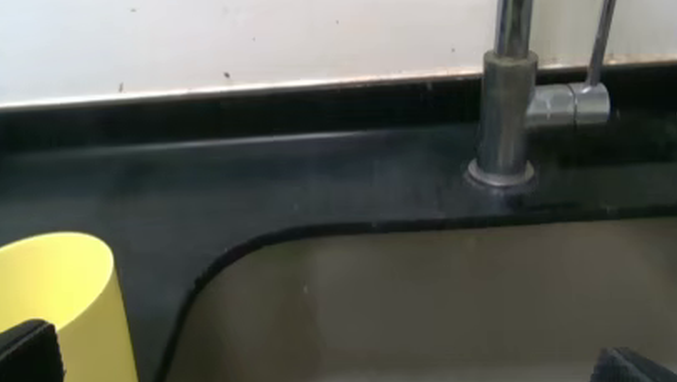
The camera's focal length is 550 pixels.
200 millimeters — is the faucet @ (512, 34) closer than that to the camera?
No
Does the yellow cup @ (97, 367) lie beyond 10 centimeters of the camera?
Yes
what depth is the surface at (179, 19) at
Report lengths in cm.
Roughly 45.6 centimeters from the viewpoint.
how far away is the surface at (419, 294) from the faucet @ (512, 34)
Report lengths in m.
Around 0.199 meters, point to point.
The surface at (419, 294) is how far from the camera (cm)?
It's about 41.8 centimeters away.
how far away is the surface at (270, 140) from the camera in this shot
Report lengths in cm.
It's 49.9 centimeters away.
